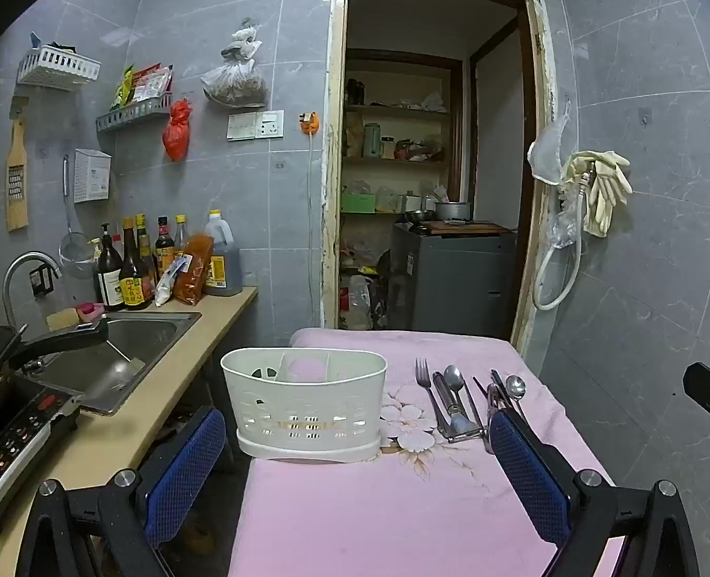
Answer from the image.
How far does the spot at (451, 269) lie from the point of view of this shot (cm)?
134.2cm
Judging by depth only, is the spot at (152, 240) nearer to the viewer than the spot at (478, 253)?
yep
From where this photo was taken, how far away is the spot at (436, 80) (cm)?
193.6cm
